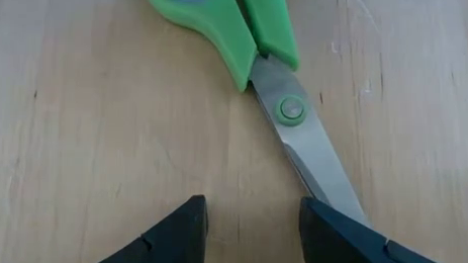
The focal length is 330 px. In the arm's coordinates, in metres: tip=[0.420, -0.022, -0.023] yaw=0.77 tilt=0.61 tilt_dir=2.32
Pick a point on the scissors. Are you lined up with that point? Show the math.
Scissors: at (288, 103)
Spot straight below the gripper: (252, 214)
Offset right in the image ≈ 0.011 m
Offset up in the image ≈ 0.035 m
Image right, in the arm's axes = (cos(yaw), sin(yaw)) = (cos(0.77), sin(0.77)) = (0.718, 0.696)
Image up, in the arm's axes = (-sin(yaw), cos(yaw)) = (-0.696, 0.718)
Move = offset right × image right + offset up × image up = 0.011 × (0.718, 0.696) + 0.035 × (-0.696, 0.718) = (-0.016, 0.033) m
New position = tip + move = (0.420, -0.022) + (-0.016, 0.033) = (0.404, 0.011) m
Length of the move = √((-0.016)² + 0.033²) = 0.037 m
Lined up (within 0.02 m)? 0.037 ≥ 0.02, so no
